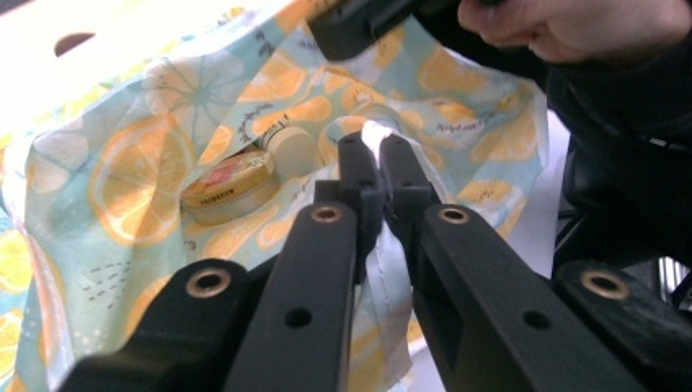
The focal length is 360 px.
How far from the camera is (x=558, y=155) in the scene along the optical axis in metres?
0.41

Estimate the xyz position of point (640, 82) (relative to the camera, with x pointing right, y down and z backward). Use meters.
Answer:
(0.161, -0.062, -0.192)

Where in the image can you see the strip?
(376, 139)

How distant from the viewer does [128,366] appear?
1.56 inches

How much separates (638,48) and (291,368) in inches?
9.17

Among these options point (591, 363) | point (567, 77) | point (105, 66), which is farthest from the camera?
point (105, 66)

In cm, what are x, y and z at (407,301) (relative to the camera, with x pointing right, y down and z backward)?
(1.4, 2.5, -8.3)

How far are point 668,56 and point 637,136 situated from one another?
0.06 m

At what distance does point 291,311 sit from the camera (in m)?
0.05

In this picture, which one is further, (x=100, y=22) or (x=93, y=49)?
(x=100, y=22)

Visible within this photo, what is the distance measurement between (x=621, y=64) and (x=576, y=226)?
22.0cm

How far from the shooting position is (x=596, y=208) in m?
0.35

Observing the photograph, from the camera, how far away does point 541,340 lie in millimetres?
45

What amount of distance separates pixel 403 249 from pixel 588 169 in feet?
1.22

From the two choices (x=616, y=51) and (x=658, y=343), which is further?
(x=616, y=51)

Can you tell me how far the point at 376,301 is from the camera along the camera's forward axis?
0.269 ft

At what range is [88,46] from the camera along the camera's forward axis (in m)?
0.33

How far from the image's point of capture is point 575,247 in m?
0.36

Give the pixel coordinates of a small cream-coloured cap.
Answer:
[292, 151]

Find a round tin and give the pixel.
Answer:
(227, 187)
